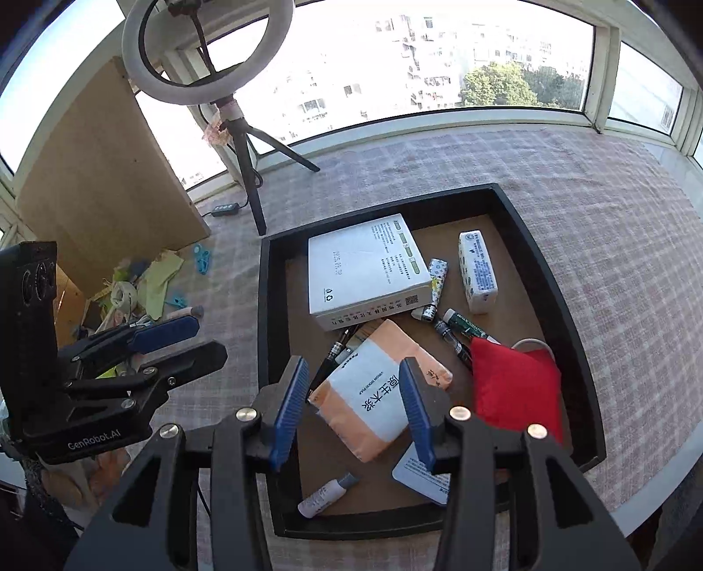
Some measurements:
Input: Checking: how far is pixel 189,477 from my camera right now? Answer in a sentence.
Output: From the viewpoint of this photo, pixel 189,477 is 5.7 centimeters away.
Input: How much more remote from the camera is the black tray at 263,328 than the red pouch at 514,382? Answer in a sentence.
Output: With the red pouch at 514,382 set to zero depth, the black tray at 263,328 sits at 8.2 centimeters.
Input: Which is farther away in this picture, the orange tissue pack at 377,396 or pixel 153,322? Answer in a sentence.
Output: Between pixel 153,322 and the orange tissue pack at 377,396, the one that lies farther from the camera is pixel 153,322.
Input: How far into the scene is pixel 428,192, counting from the camera? Answer in a sentence.
Output: The camera is separated from pixel 428,192 by 37.7 centimeters.
Input: Tell me which of pixel 498,422 and pixel 358,168 is more distant from the lens. Answer in a sentence.
Output: Depth comparison of pixel 498,422 and pixel 358,168: the farther is pixel 358,168.
Input: quick check: pixel 139,223 or pixel 397,259 closer to cam? Answer in a sentence.
Output: From the camera's viewpoint, the closer of pixel 139,223 and pixel 397,259 is pixel 397,259.
